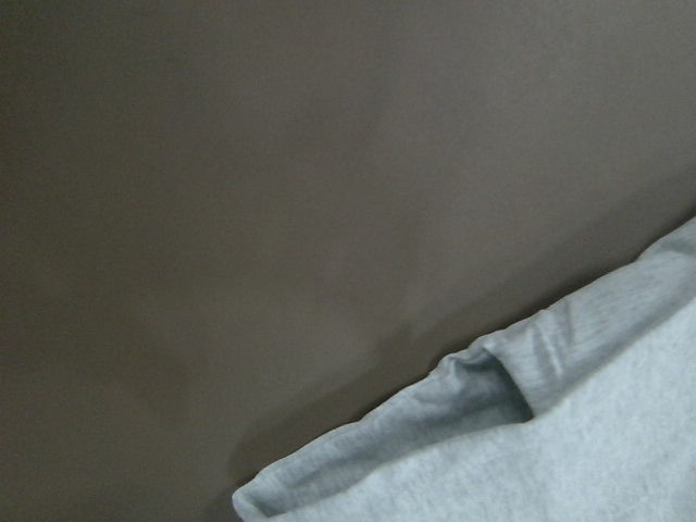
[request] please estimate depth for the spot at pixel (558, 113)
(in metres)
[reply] It's about 0.193 m away.
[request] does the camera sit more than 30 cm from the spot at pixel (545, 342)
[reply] Nope.
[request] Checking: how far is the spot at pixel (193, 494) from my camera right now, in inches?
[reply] 7.2 in.
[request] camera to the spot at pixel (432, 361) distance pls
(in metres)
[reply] Depth: 0.196 m.
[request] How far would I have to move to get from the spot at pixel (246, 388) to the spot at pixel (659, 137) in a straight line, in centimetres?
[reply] approx 19.0 cm
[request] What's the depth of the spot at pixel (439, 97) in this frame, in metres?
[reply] Roughly 0.182 m.
